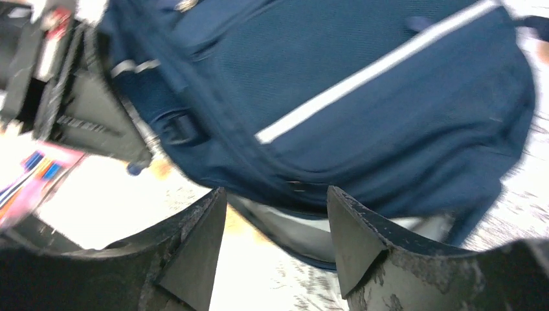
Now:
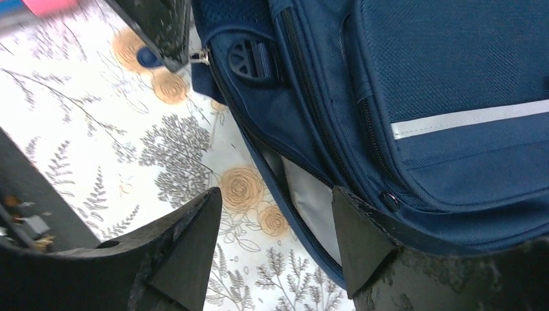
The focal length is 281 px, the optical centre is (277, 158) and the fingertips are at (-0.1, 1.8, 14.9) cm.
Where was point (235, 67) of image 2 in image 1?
[167, 140]
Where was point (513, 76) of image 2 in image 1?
[365, 42]
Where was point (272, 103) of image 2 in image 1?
[210, 150]
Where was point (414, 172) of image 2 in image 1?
[288, 159]
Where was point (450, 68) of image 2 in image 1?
[300, 69]
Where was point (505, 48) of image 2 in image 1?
[351, 25]
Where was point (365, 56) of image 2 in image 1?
[229, 97]
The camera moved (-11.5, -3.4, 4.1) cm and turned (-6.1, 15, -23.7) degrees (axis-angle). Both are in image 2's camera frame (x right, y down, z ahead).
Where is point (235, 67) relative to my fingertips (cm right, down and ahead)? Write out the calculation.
Match in image 1: (167, 140)
Lens distortion: small
With the camera's turn undone = (167, 140) rotated by (6.1, -15, 23.7) degrees = (96, 38)
Parallax in x = 96 − 235 = -139 px
Pixels from centre = 96 − 277 = -181 px
Depth = (focal length × move right − pixels from centre × move ahead) ÷ parallax = (281 × (-11.5) − (-181) × 4.1) ÷ (-139) = (-3231.5 − (-742.1)) ÷ (-139) = -2489.4 ÷ (-139) = 17.9 cm
Right of the camera = (x − centre x) × depth ÷ focal length = (235 − 277) × 17.9 ÷ 281 = -2.7 cm
Down from the camera = (y − centre y) × depth ÷ focal length = (67 − 158) × 17.9 ÷ 281 = -5.8 cm
Offset = (right, down, depth) − fingertips = (-2.7, -5.8, 17.9) − (-0.1, 1.8, 14.9) = (-2.6, -7.6, 3.0) cm
If I closed now, would that point be between the fingertips? no
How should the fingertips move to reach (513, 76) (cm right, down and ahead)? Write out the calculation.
Match in image 1: (365, 42)
Lens distortion: small
With the camera's turn undone = (365, 42) rotated by (6.1, -15, 23.7) degrees = (336, 45)
Parallax in x = 336 − 513 = -177 px
Pixels from centre = 336 − 277 = 59 px
Depth = (focal length × move right − pixels from centre × move ahead) ÷ parallax = (281 × (-11.5) − 59 × 4.1) ÷ (-177) = (-3231.5 − 241.9) ÷ (-177) = -3473.4 ÷ (-177) = 19.6 cm
Right of the camera ≈ 16.7 cm
Down from the camera ≈ -5.8 cm
Offset = (right, down, depth) − fingertips = (16.7, -5.8, 19.6) − (-0.1, 1.8, 14.9) = (16.8, -7.6, 4.7) cm
If I closed now, would that point be between the fingertips? no
